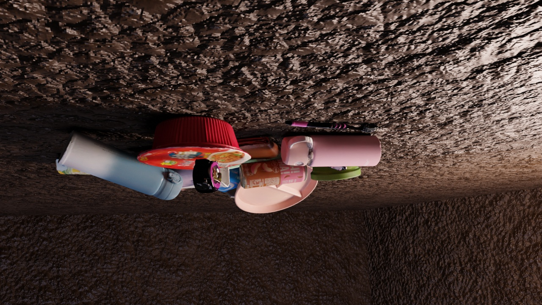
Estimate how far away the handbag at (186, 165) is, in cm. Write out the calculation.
Edges: (138, 155), (229, 183)
Physical size parallel to the image plane ≈ 21.4 cm
Size in pixels = √((229 - 138)² + (183 - 155)²) = 95 px
Focal length ≈ 390 px
Distance from the camera = focal length · physical size / size in pixels = 390 · 21.4 / 95 = 87.9 cm
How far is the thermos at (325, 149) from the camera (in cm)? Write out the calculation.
Edges: (281, 151), (380, 151)
Physical size parallel to the image plane ≈ 20.2 cm
Size in pixels = 380 - 281 = 99 px
Distance from the camera = focal length · physical size / size in pixels = 390 · 20.2 / 99 = 79.6 cm
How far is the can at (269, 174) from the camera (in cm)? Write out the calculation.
Edges: (240, 176), (306, 169)
Physical size parallel to the image plane ≈ 15.1 cm
Size in pixels = √((306 - 240)² + (176 - 169)²) = 66 px
Distance from the camera = focal length · physical size / size in pixels = 390 · 15.1 / 66 = 89.2 cm
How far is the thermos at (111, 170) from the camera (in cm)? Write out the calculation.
Edges: (64, 151), (182, 184)
Physical size parallel to the image plane ≈ 23.1 cm
Size in pixels = √((182 - 64)² + (184 - 151)²) = 123 px
Distance from the camera = focal length · physical size / size in pixels = 390 · 23.1 / 123 = 73.2 cm
